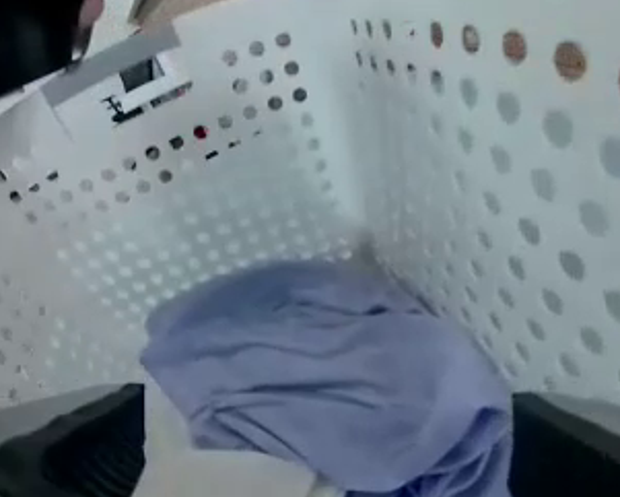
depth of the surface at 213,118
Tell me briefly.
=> Relative to the camera, the surface at 213,118 sits at a depth of 16.8cm.
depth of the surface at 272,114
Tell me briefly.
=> Relative to the camera, the surface at 272,114 sits at a depth of 17.8cm.
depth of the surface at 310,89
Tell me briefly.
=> Relative to the camera, the surface at 310,89 sits at a depth of 17.5cm.
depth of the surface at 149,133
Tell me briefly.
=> Relative to the camera, the surface at 149,133 sits at a depth of 16.1cm.
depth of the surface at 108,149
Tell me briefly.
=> Relative to the camera, the surface at 108,149 sits at a depth of 15.7cm.
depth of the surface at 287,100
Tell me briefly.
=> Relative to the camera, the surface at 287,100 sits at a depth of 17.6cm.
